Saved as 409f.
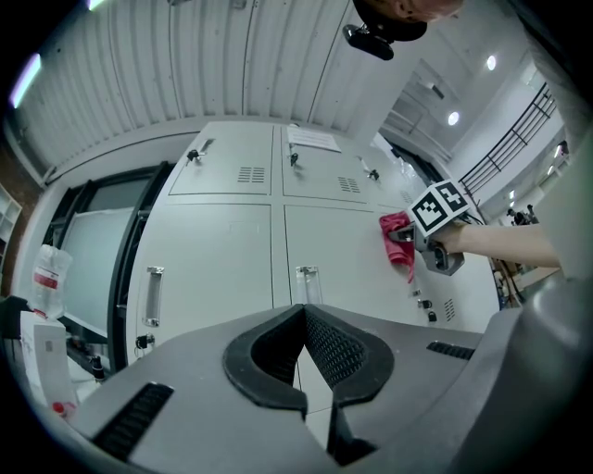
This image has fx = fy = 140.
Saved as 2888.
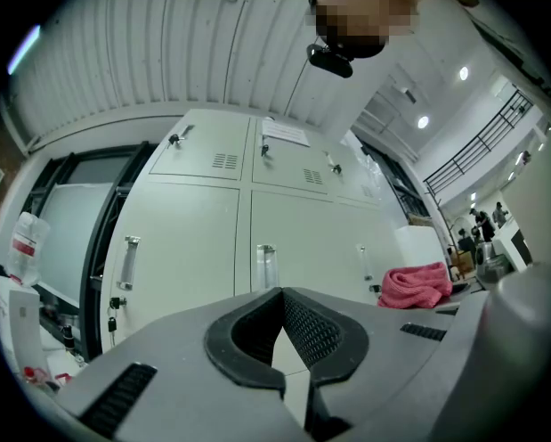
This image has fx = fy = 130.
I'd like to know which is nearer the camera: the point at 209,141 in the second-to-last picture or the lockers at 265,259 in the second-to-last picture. lockers at 265,259 in the second-to-last picture
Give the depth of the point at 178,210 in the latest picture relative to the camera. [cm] 26.5
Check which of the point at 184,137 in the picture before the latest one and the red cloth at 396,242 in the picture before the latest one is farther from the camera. point at 184,137 in the picture before the latest one
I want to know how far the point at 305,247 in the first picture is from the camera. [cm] 28.3
